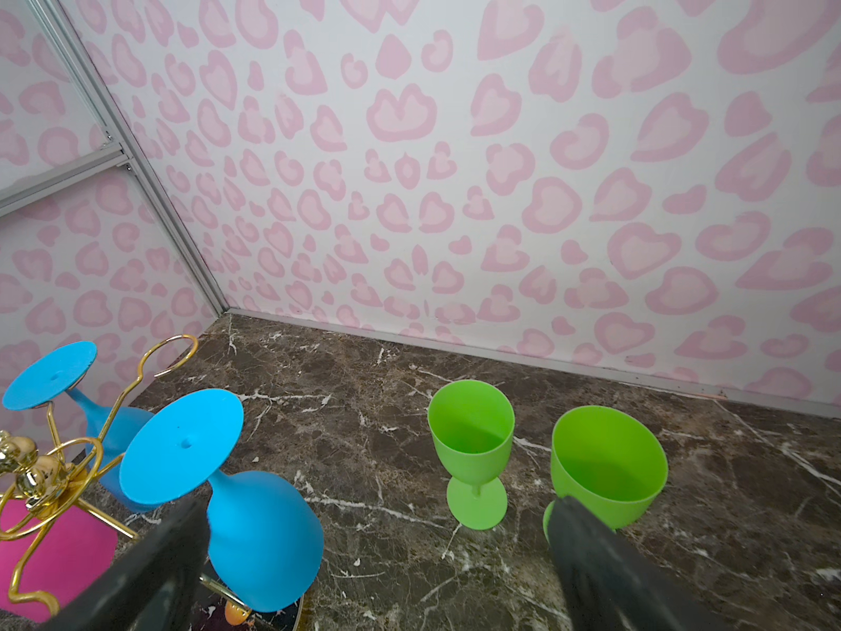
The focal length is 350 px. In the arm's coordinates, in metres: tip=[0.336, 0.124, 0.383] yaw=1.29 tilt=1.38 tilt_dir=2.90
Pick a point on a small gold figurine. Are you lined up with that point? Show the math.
Small gold figurine: at (22, 469)
Spot straight below the gripper: below the picture
Error right in the picture ≈ -0.280 m
Error up in the picture ≈ 0.099 m
Picture right, in the arm's axes = (cos(yaw), sin(yaw)) = (cos(1.29), sin(1.29)) = (0.277, 0.961)
Picture up, in the arm's axes = (-sin(yaw), cos(yaw)) = (-0.961, 0.277)
Move = error right * picture right + error up * picture up = -0.280 * (0.277, 0.961) + 0.099 * (-0.961, 0.277) = (-0.173, -0.242) m
Target = tip + move = (0.336, 0.124) + (-0.173, -0.242) = (0.163, -0.118) m
Length of the move = sqrt((-0.173)^2 + (-0.242)^2) = 0.297 m
Lined up (within 0.02 m)? 0.297 >= 0.02, so no
